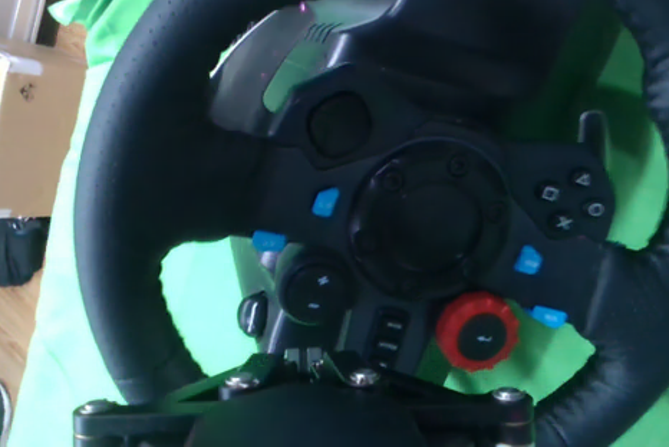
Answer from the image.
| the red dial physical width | 3 cm |
